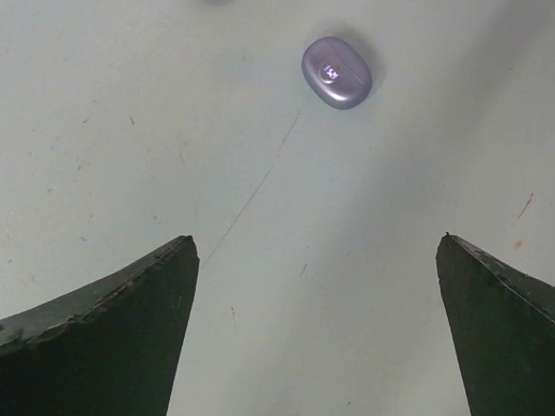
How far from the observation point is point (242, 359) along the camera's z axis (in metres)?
0.356

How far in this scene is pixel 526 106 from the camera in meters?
0.384

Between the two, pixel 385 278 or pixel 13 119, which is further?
pixel 13 119

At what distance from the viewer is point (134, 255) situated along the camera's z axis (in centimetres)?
37.2

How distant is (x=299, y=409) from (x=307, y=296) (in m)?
0.083

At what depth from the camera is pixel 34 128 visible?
1.285 ft

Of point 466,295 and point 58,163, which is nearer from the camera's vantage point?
point 466,295

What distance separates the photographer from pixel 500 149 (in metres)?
0.378

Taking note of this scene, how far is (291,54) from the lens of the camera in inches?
15.66

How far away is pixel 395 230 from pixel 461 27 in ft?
0.649

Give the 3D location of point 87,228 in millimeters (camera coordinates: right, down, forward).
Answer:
(-149, 16, 377)

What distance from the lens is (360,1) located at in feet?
1.328

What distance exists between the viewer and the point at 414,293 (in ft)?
1.181

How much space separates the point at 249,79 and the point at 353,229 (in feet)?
0.508

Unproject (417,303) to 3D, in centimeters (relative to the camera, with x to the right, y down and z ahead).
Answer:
(11.1, 7.5, 35.9)

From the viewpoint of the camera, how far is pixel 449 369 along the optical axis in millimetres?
349

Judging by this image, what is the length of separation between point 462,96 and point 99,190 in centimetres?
31.5

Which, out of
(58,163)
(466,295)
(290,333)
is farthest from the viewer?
(58,163)

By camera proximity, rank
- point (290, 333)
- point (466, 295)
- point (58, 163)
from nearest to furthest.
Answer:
point (466, 295)
point (290, 333)
point (58, 163)

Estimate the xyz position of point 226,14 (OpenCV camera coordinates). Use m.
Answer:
(-0.045, -0.171, 0.405)

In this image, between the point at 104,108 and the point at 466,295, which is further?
the point at 104,108

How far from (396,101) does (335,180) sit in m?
0.089

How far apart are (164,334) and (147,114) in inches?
11.86
